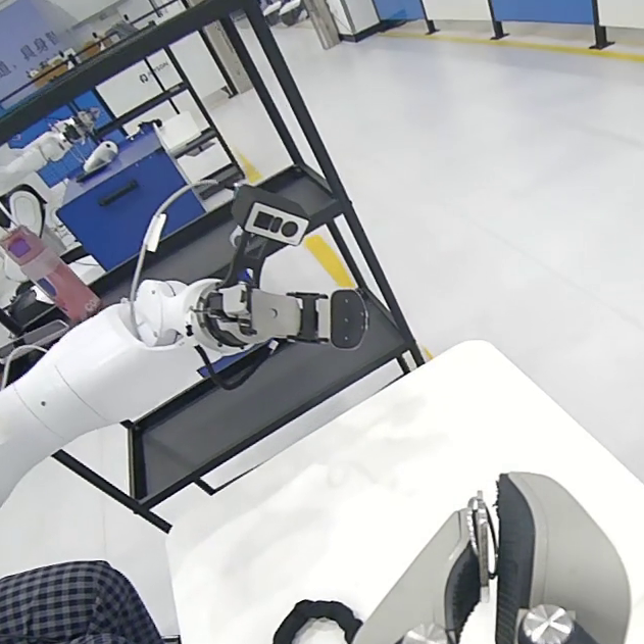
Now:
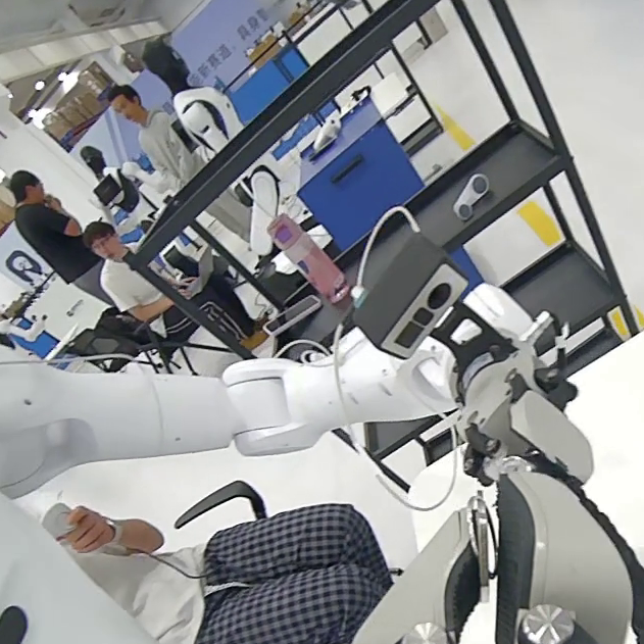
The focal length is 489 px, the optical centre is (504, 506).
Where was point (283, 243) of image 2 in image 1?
[19, 258]
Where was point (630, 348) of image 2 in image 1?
[412, 379]
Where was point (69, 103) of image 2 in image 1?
out of view
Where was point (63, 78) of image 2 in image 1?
out of view
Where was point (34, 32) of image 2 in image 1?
out of view
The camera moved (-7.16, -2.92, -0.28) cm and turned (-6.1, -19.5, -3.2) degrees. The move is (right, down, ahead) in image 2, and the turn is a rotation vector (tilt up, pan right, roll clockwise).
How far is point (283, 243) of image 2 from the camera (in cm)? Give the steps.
Same point in image 1: (19, 258)
Lens distortion: too large to triangulate
Estimated depth ~ 106.3 cm
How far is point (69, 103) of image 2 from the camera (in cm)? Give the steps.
Same point in image 1: out of view, so can't triangulate
Estimated depth ~ 361.8 cm
